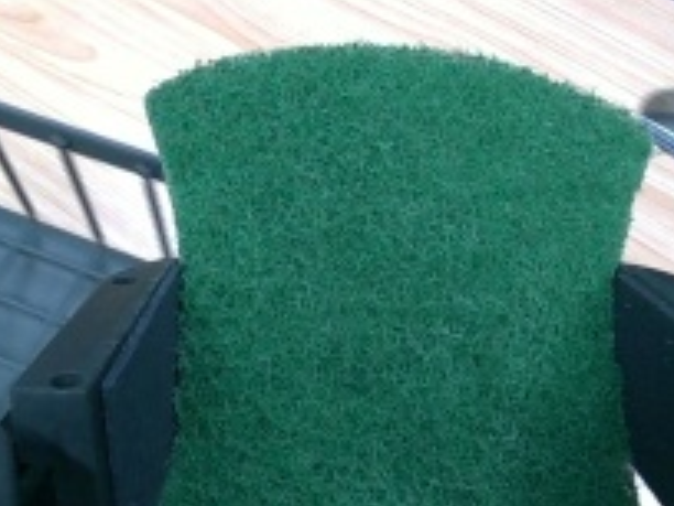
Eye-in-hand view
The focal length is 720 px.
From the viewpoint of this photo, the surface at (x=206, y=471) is 0.086m away.
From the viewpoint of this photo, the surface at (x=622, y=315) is 0.091m away.
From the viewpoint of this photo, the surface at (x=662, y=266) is 0.318m away.
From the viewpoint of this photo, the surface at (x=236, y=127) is 0.096m away.
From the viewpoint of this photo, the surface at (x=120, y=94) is 0.351m away.
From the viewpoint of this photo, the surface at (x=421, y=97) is 0.098m away.
